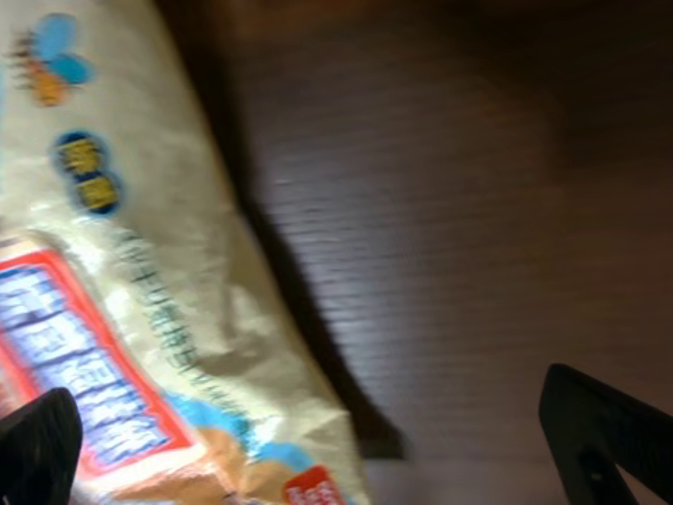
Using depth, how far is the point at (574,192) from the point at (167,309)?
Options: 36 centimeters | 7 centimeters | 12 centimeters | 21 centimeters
12 centimeters
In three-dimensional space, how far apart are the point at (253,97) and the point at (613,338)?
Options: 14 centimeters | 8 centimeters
14 centimeters
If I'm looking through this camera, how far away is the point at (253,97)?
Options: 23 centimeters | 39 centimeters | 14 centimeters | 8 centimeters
14 centimeters
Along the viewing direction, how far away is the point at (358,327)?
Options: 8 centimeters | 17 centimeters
17 centimeters
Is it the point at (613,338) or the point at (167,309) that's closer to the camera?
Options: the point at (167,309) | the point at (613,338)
the point at (167,309)
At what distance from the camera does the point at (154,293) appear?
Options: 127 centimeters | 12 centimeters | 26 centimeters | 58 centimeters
12 centimeters
